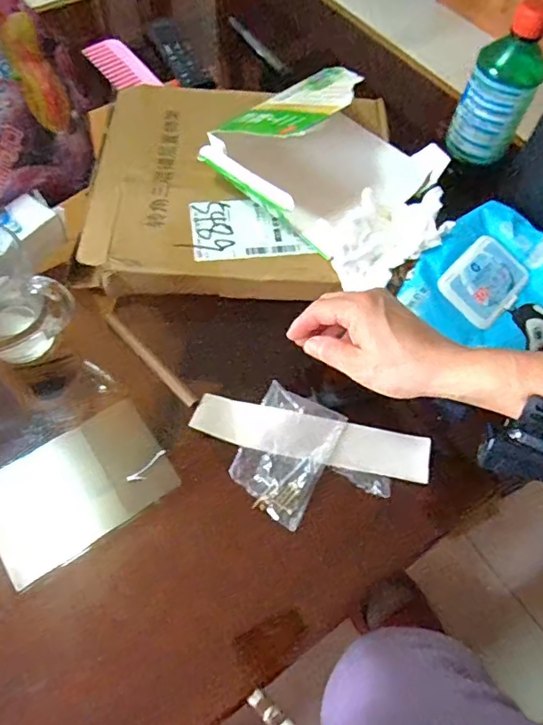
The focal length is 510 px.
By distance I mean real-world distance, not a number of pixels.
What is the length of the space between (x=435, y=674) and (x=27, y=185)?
1.882 ft

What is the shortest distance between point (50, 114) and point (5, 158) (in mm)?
74

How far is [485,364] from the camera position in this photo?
1.145ft

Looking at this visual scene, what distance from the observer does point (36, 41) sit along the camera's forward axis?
547 mm

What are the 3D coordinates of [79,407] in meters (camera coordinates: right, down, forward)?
(-0.258, 0.061, 0.689)

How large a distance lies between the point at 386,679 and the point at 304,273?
0.345m

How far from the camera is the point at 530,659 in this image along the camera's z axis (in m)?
0.813

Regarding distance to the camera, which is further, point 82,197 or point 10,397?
point 10,397

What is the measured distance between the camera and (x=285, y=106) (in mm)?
516

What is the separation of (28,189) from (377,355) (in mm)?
404

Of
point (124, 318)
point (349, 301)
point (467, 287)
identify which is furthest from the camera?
point (124, 318)

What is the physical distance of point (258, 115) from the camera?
1.677 ft

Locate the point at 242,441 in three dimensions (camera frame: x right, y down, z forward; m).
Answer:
(-0.025, 0.068, 0.442)

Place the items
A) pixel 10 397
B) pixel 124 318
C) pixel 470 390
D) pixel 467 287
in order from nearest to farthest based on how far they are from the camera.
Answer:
pixel 470 390
pixel 467 287
pixel 10 397
pixel 124 318

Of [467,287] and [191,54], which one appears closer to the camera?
[467,287]

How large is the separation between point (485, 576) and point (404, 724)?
23.28 inches

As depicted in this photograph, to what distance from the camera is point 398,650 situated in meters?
0.383

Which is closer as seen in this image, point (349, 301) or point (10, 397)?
point (349, 301)

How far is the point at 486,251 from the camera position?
0.499 m

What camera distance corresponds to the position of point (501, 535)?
86.0 cm

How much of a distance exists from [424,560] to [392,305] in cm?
63.9

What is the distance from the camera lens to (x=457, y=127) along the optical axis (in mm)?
571

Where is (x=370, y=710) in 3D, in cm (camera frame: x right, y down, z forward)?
(6.7, 23.7, 34.8)
